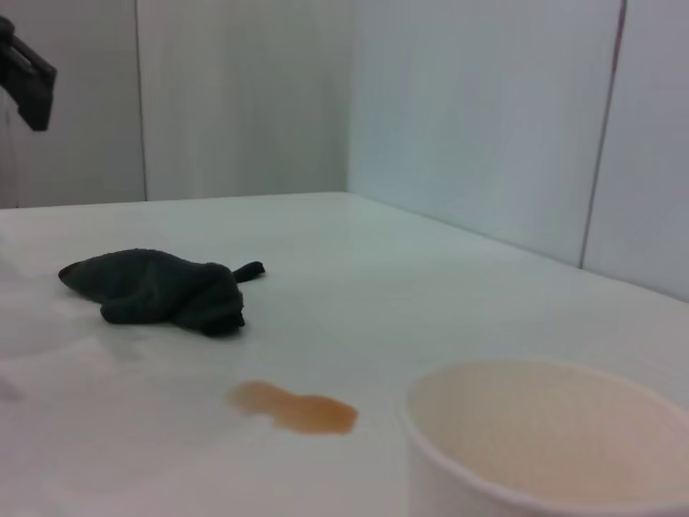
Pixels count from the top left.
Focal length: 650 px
So how far away from us is pixel 73,242 in this picture? (Unit: feet)
Answer:
Around 2 feet
How far does pixel 59,154 lie from the point of view of this shot? (Unit: feet)
Answer:
Around 5 feet
What's the distance from my viewpoint to pixel 186,59? (Unit: feet)
Answer:
Around 5 feet
